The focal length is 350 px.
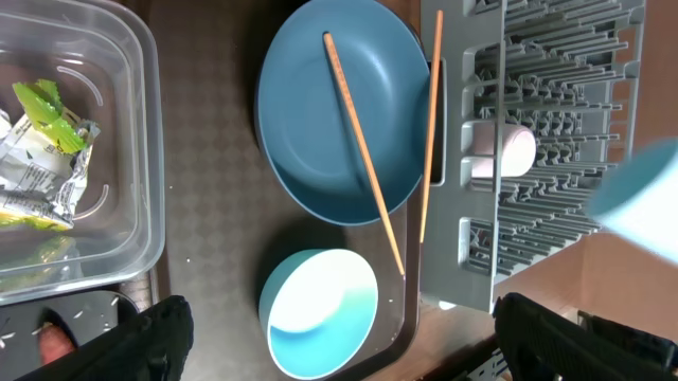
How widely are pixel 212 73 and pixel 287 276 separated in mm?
174

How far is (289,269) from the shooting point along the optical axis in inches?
11.59

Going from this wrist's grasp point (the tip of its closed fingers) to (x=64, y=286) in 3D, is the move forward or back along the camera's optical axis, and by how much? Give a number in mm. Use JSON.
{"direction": "forward", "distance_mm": 61}

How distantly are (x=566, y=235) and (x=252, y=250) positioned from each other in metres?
0.55

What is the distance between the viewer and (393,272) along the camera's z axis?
0.42 metres

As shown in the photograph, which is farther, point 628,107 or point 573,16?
point 628,107

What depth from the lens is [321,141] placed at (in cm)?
33.8

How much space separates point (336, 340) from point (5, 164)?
11.37 inches

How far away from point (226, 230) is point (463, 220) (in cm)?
26.5

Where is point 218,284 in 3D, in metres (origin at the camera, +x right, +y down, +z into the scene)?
(-0.105, 0.079, 0.293)

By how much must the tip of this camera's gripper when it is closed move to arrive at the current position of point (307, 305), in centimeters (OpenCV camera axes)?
(-3.3, 8.1, 25.1)

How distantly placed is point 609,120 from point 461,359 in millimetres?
540

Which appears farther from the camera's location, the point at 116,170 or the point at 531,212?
the point at 531,212

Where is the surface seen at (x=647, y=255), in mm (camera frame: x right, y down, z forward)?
(662, 139, 736)

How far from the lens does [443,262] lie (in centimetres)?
42.6

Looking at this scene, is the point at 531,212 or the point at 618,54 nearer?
the point at 531,212

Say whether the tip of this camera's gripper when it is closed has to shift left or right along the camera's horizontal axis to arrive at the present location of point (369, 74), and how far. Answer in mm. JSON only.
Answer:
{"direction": "right", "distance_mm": 29}

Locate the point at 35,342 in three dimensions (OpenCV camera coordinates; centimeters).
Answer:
(-20.0, 9.9, 22.3)

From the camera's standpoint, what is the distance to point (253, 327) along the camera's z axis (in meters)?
0.32

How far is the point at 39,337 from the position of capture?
22.3cm

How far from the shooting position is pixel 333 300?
35.9 centimetres

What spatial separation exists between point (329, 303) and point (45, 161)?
26.4 centimetres

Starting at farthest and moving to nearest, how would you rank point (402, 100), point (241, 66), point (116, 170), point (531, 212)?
point (531, 212) → point (402, 100) → point (241, 66) → point (116, 170)

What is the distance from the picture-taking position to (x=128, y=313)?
253mm

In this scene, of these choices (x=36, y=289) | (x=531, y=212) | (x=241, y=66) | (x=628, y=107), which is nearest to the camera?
(x=36, y=289)

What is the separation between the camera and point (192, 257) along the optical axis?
0.909ft

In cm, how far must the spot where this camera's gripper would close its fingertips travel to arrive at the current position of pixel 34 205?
21.4
